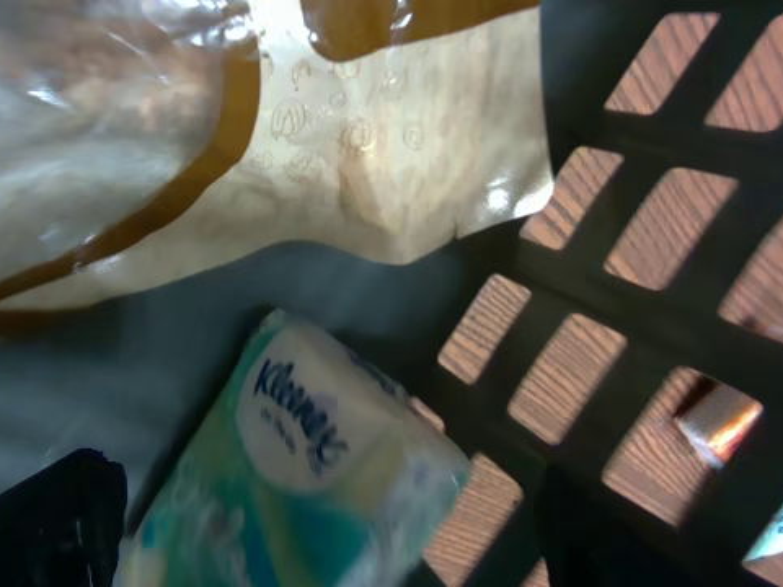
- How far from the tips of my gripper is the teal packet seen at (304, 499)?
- 7 millimeters
